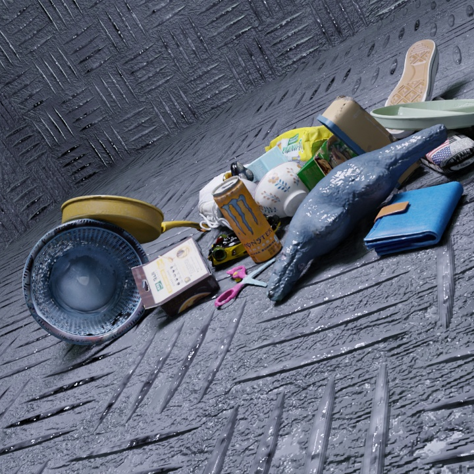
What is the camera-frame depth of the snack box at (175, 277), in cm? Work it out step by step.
Edge pixels: (141, 300), (208, 265)
True size across the view ~ 13.2 cm
Apparent size = sqrt((208 - 141)**2 + (300 - 265)**2) = 76 px
Focal length ~ 600 px
Depth = focal length * true size / apparent size = 600 * 13.2 / 76 = 104.2 cm
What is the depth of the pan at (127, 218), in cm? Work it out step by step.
Edge pixels: (77, 197), (204, 231)
True size across the view ~ 27.2 cm
Apparent size = sqrt((204 - 77)**2 + (231 - 197)**2) = 131 px
Depth = focal length * true size / apparent size = 600 * 27.2 / 131 = 124.6 cm
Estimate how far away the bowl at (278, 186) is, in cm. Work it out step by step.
Edge pixels: (283, 163), (283, 217)
True size across the view ~ 10.3 cm
Apparent size = 217 - 163 = 54 px
Depth = focal length * true size / apparent size = 600 * 10.3 / 54 = 114.4 cm
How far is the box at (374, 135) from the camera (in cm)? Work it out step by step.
Edge pixels: (330, 104), (408, 177)
True size across the view ~ 17.5 cm
Apparent size = sqrt((408 - 330)**2 + (177 - 104)**2) = 107 px
Depth = focal length * true size / apparent size = 600 * 17.5 / 107 = 98.1 cm
